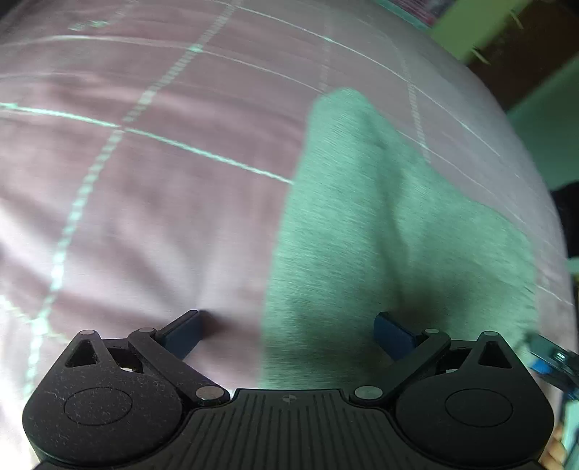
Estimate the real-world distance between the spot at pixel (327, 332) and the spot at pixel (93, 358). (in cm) about 11.7 centimeters
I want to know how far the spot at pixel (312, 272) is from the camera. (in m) about 0.154 meters
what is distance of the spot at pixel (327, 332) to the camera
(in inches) about 5.7 inches
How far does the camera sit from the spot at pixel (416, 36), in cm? about 59.2 centimeters
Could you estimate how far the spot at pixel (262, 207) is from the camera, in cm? about 17.0 centimeters
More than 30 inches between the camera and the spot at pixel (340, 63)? no
